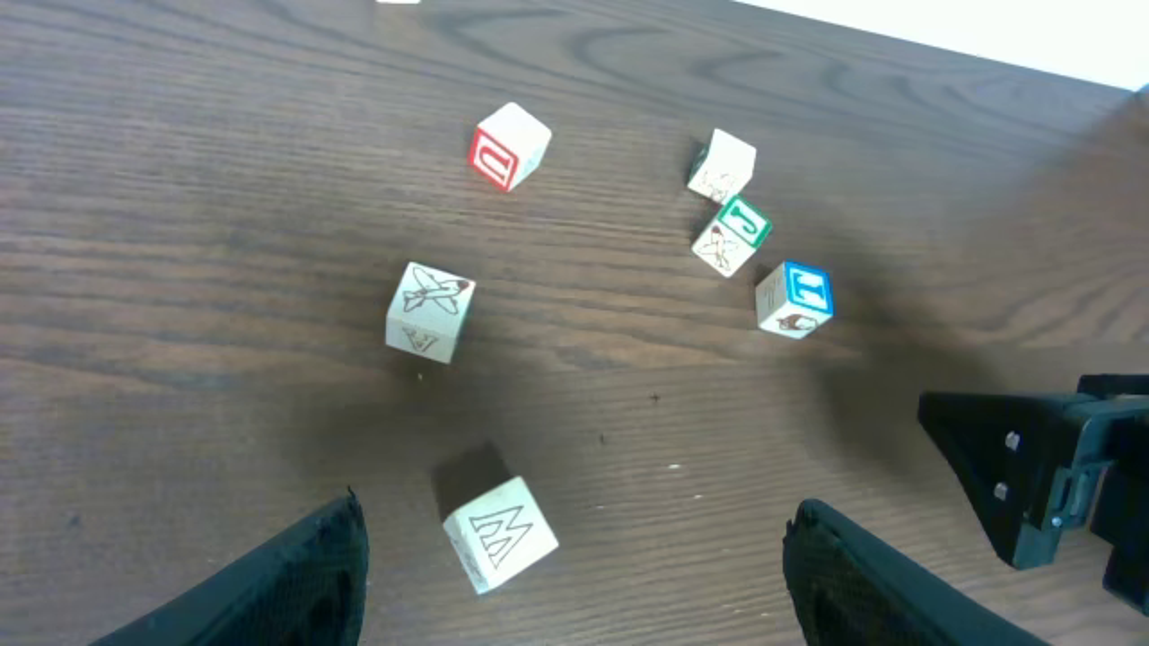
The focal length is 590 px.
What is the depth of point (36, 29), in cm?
28.0
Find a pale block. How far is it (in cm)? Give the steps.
Position in the image: (496, 528)
Opposite edges: (460, 557), (542, 511)
Span in the image = √((542 − 460)² + (557 − 511)²) = 94 px
Actual span ≈ 3.3 cm
Distance from the camera = focal length × actual span / span in the image = 590 × 3.3 / 94 = 20.7 cm
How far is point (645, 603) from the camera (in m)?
0.246
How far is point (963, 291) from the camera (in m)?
0.428
